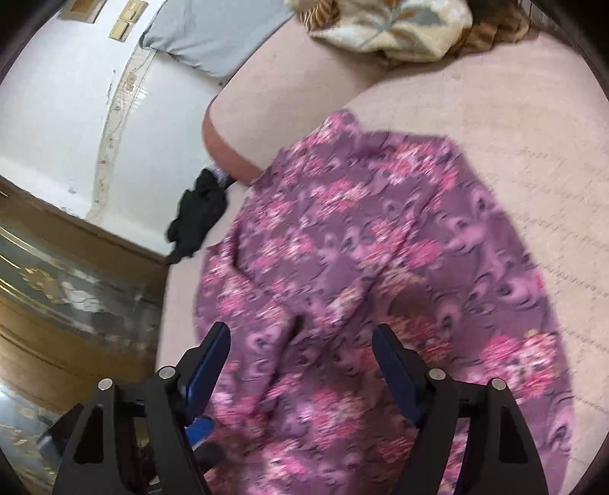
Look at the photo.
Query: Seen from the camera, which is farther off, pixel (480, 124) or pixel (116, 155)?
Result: pixel (116, 155)
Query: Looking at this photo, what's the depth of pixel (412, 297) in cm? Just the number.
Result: 16.6
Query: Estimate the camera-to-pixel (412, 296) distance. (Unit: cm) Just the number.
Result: 16.6
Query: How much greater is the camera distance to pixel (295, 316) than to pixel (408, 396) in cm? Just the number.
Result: 18.1
